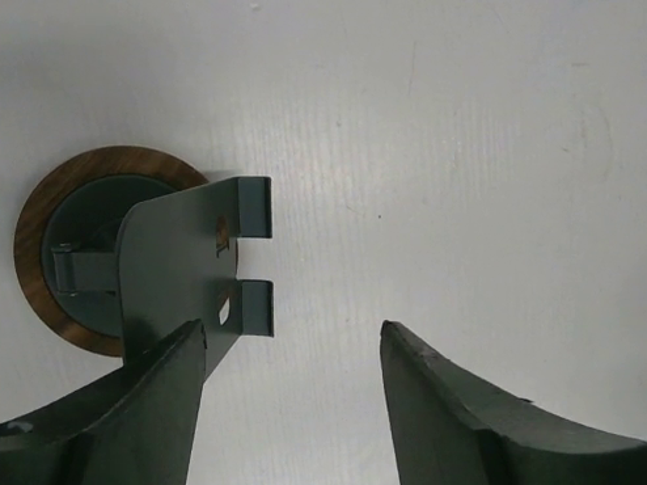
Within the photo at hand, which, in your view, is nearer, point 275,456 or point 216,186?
point 216,186

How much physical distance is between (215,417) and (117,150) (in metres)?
0.134

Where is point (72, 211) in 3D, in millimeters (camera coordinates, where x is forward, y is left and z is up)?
(202, 101, 12)

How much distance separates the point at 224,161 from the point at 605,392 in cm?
27.3

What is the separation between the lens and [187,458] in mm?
127

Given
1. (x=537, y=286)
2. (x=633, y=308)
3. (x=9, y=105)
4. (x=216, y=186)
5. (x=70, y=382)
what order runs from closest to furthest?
(x=216, y=186), (x=9, y=105), (x=70, y=382), (x=537, y=286), (x=633, y=308)

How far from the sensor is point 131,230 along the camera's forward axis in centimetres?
11.4

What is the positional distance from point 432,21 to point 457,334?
0.158m

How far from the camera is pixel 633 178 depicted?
29.8 centimetres

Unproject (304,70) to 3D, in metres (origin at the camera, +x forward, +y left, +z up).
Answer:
(0.232, 0.009, 0.076)

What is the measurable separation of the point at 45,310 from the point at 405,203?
6.76 inches

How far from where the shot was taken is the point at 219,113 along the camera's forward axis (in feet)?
0.735

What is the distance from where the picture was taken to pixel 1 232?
0.672 feet

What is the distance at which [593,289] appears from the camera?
304 millimetres

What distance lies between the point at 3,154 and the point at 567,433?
21.7 cm

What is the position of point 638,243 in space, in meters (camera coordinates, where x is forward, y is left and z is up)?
(0.308, -0.184, -0.001)

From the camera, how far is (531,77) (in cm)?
26.7

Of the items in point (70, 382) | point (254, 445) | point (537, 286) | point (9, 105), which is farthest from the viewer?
point (537, 286)

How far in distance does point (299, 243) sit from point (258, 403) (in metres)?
0.083

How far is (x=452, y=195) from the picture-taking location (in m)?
0.265

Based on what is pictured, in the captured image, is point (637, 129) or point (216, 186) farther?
point (637, 129)

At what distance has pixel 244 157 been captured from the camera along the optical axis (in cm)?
23.0

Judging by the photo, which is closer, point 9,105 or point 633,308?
point 9,105
